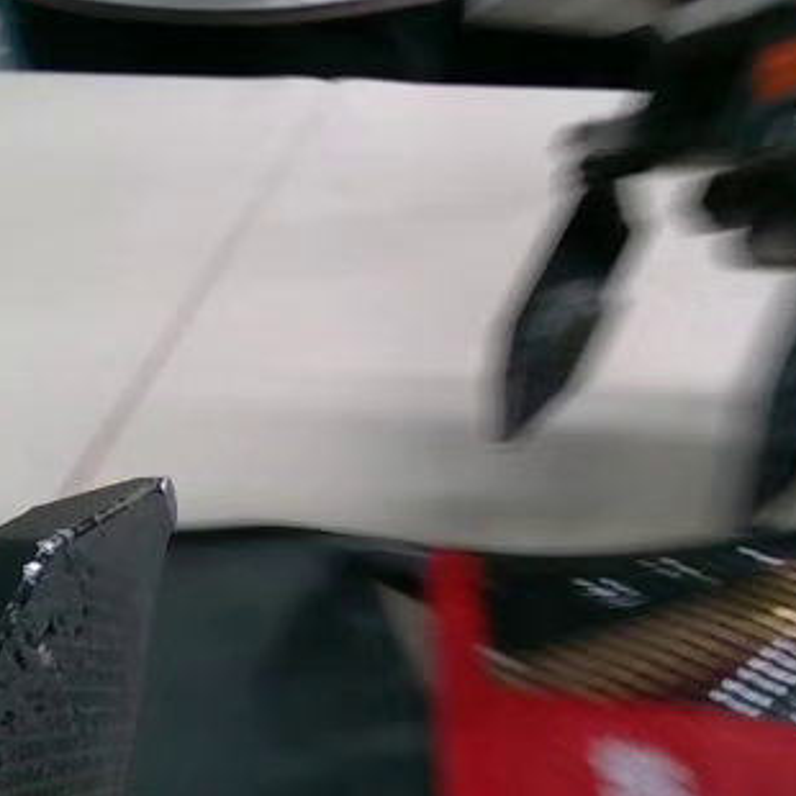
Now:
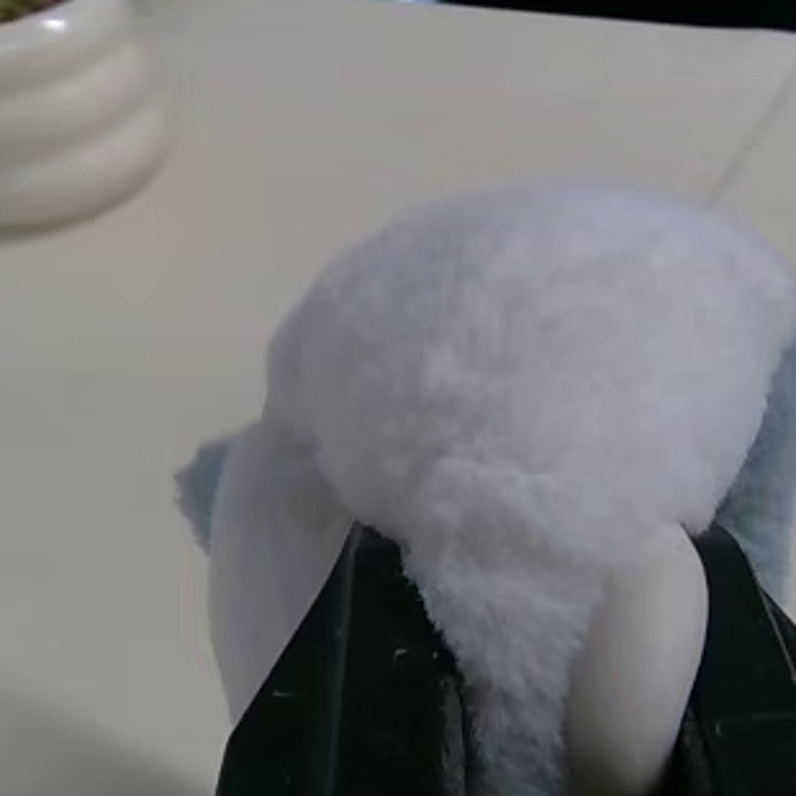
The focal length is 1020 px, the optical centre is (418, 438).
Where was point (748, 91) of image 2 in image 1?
[285, 117]
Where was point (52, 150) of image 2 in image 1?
out of view
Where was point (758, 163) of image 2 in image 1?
[296, 160]
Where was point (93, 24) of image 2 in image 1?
out of view
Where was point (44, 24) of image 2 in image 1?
out of view
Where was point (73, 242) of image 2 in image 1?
out of view
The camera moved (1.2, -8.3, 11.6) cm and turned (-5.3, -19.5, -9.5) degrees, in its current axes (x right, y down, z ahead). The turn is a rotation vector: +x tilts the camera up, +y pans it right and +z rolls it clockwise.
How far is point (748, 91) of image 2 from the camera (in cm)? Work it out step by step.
Same point in image 1: (285, 117)
Lens distortion: small
Corrected for the turn = (285, 117) rotated by (5.3, 19.5, 9.5) degrees = (704, 12)
Shift in y = 12 − 91 = -79 px
Pixels from centre = 12 − 438 = -426 px
Depth = (focal length × move down − pixels from centre × move ahead) / shift = (1020 × (-8.3) − (-426) × 11.6) / (-79) = (-8466 − (-4941.6)) / (-79) = -3524.4 / (-79) = 44.6 cm
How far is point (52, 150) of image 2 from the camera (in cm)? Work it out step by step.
Same point in image 1: out of view, so can't triangulate
Depth ≈ 39.4 cm
